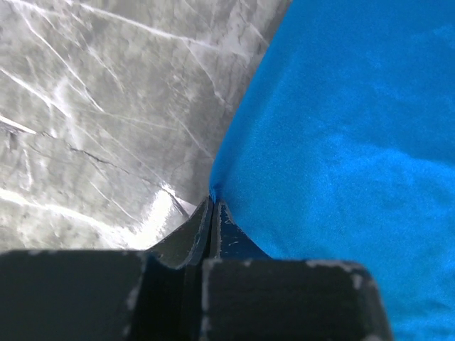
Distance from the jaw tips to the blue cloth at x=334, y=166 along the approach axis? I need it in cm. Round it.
2 cm

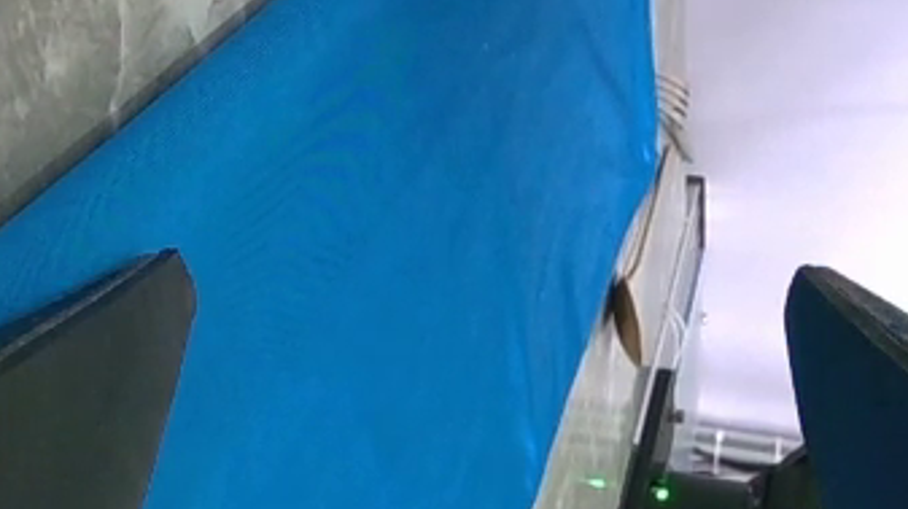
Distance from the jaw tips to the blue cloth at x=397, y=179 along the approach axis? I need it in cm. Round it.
7 cm

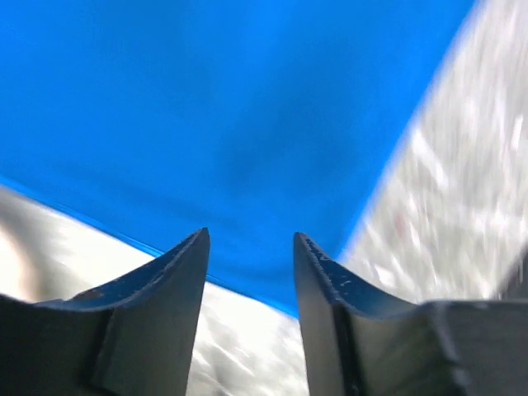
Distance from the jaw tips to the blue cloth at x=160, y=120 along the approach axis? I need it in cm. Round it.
13 cm

